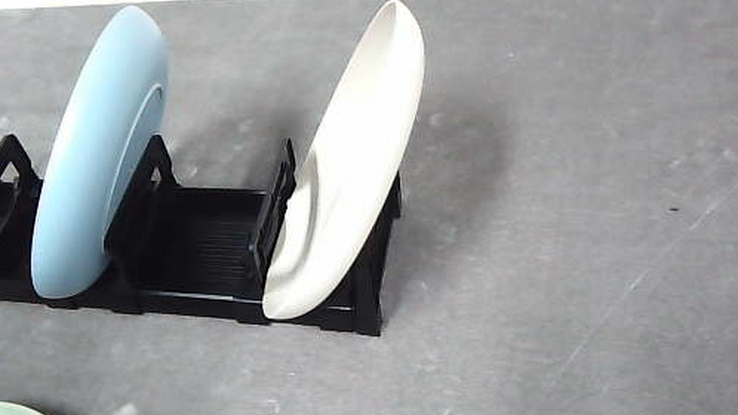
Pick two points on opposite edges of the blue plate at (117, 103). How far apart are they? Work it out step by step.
Physical size ≈ 18.0 cm
Edges: (44, 295), (150, 20)
Size in the image = √((150 − 44)² + (295 − 20)²) = 295 px
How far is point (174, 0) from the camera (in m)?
0.740
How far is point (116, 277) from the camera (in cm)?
48.5
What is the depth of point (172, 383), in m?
0.456
